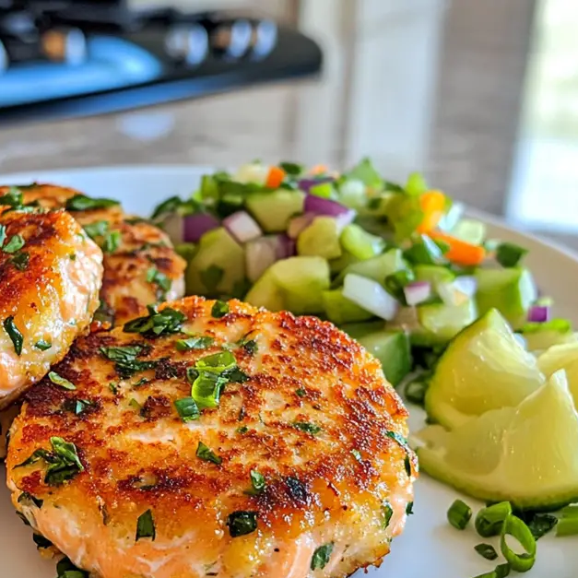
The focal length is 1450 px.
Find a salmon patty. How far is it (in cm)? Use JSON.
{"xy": [216, 456], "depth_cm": 28.9}
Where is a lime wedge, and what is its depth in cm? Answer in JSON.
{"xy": [516, 454], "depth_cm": 32.4}
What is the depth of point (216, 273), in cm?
40.7
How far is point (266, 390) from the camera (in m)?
0.311
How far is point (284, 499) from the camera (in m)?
0.282
